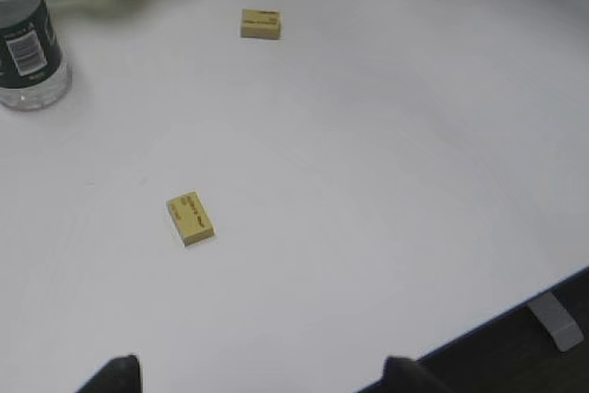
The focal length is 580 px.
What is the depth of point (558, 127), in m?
0.443
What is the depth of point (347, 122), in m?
0.442
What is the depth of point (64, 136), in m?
0.430
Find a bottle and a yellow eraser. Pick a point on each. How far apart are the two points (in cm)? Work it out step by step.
Bottle: pixel (0, 14), depth ~ 37.0 cm
Yellow eraser: pixel (187, 210), depth ~ 38.5 cm
Gap across the image ~ 16.8 cm
Depth gap = 38.5 - 37.0 = 1.5 cm
Straight-line distance = sqrt(gap across the image**2 + depth gap**2) = sqrt(16.8**2 + 1.5**2) = 16.9 cm
